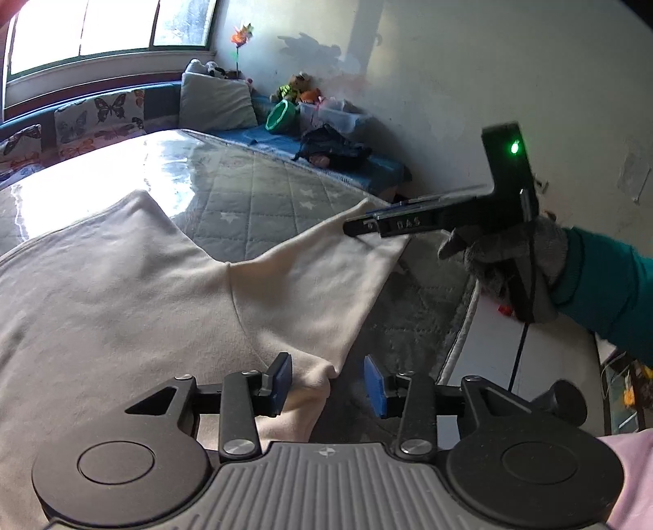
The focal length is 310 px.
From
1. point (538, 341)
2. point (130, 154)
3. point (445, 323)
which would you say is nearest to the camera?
point (445, 323)

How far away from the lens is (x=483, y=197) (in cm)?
20.7

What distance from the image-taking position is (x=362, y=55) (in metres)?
1.639

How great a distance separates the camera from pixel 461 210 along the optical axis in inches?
8.50

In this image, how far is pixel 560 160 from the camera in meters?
1.290

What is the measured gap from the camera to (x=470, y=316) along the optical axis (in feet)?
0.875

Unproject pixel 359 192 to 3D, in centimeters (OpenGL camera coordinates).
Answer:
(4.6, 14.0, -43.9)

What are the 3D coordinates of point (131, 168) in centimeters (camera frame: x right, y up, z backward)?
(-31.1, 18.4, -37.9)

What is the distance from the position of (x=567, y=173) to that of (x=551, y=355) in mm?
1071

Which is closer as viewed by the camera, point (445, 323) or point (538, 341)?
point (445, 323)

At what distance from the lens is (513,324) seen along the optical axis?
142.5 cm

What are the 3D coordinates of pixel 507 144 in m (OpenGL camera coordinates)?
(0.132, 0.104, -0.177)

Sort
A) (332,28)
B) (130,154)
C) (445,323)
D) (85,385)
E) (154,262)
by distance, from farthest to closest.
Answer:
(332,28) → (130,154) → (445,323) → (154,262) → (85,385)

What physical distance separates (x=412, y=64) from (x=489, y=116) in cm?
59.1

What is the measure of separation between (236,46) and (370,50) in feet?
3.693

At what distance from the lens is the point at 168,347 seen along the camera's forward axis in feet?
0.538

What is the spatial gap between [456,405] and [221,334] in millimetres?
142

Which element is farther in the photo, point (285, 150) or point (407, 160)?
point (407, 160)

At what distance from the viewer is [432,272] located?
307 millimetres

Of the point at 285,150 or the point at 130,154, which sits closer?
the point at 130,154

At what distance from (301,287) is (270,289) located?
0.085 feet

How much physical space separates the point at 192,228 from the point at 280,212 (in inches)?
4.11

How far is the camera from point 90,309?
0.552 feet
